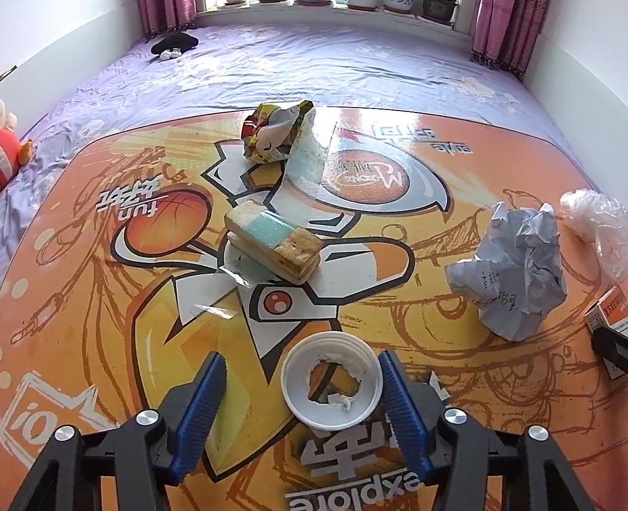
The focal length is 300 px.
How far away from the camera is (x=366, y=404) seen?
0.356ft

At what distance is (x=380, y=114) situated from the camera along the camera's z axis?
0.847ft

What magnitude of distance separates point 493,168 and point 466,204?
71mm

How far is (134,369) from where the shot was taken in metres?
0.11

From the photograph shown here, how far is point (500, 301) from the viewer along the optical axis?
0.404 feet

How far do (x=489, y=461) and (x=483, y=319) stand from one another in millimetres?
85

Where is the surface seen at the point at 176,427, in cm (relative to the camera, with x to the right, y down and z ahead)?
(-3.8, 4.7, 6.8)

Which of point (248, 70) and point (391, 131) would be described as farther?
point (248, 70)

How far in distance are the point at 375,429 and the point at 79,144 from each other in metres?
1.00

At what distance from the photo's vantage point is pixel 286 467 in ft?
0.31

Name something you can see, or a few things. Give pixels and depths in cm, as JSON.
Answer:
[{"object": "torn white foam cup", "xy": [329, 385], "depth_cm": 11.5}, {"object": "crumpled paper ball", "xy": [518, 272], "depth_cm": 11.6}, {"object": "orange printed table", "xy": [476, 400], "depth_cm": 11.0}, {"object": "crumpled snack wrapper", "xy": [275, 130], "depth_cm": 18.9}]

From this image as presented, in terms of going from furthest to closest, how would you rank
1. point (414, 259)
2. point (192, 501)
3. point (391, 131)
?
point (391, 131), point (414, 259), point (192, 501)

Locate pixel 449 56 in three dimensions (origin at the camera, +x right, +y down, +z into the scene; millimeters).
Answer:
(658, -978, 1128)

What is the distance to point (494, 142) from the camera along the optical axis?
25.0cm

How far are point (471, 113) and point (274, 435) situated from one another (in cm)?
105.6

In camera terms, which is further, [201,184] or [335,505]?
[201,184]

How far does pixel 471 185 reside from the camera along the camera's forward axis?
0.20m

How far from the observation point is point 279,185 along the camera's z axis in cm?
18.9
